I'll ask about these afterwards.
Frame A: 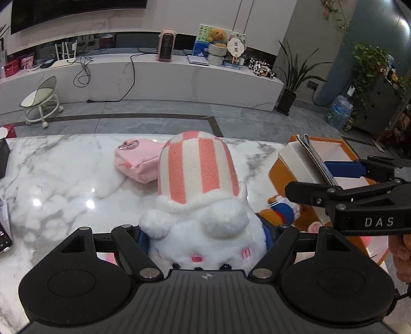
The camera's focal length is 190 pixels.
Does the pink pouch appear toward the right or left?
left

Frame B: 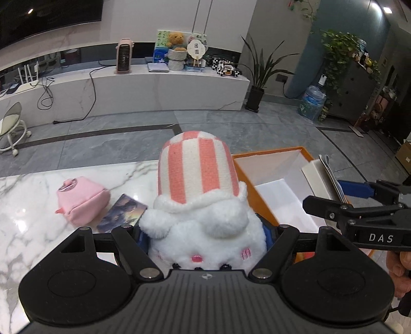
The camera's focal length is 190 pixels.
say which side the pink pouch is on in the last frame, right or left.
left

